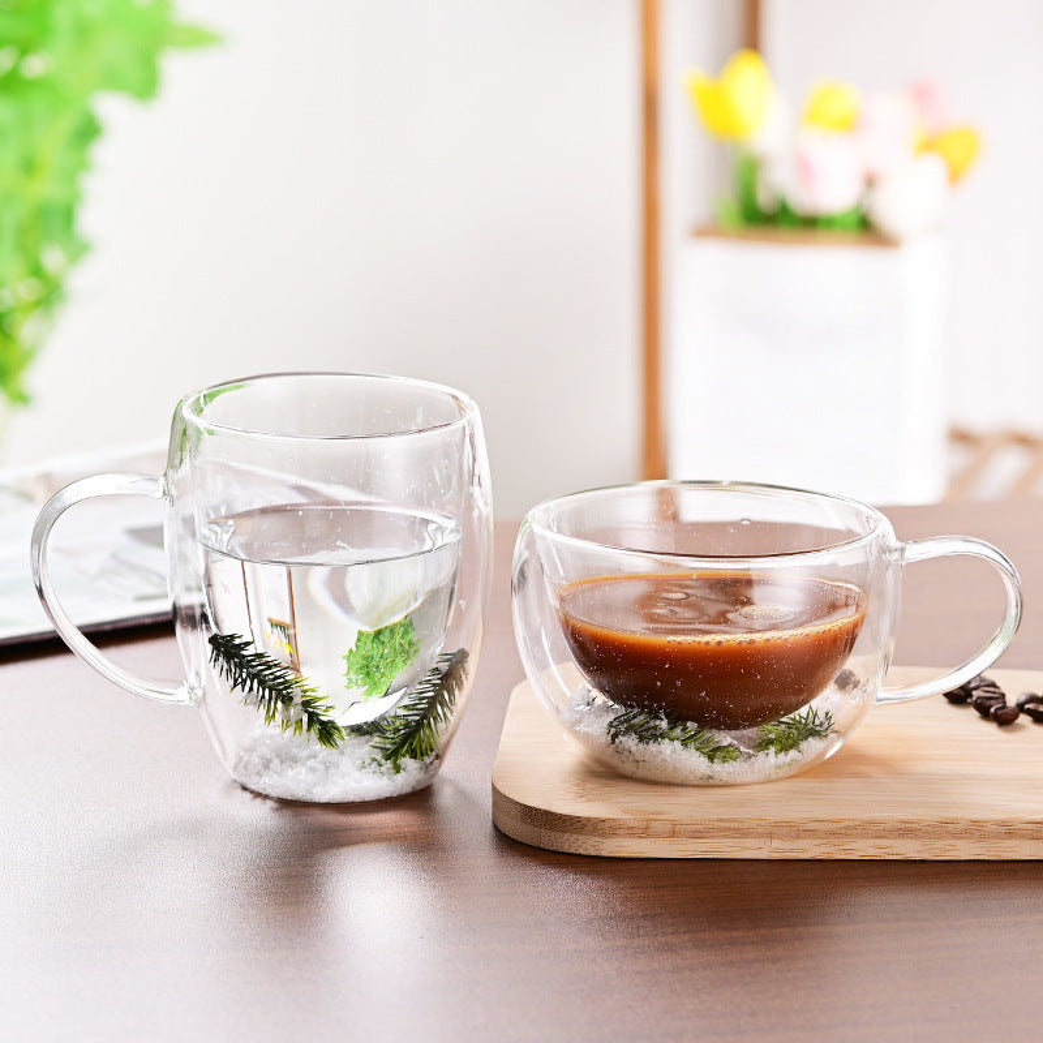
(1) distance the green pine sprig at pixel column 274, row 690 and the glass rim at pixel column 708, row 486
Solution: About 14.4cm
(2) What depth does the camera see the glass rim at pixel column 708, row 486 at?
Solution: About 66.5cm
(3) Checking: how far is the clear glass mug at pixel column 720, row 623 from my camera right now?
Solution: About 59.3cm
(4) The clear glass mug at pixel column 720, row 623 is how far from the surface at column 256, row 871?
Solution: About 13.3cm
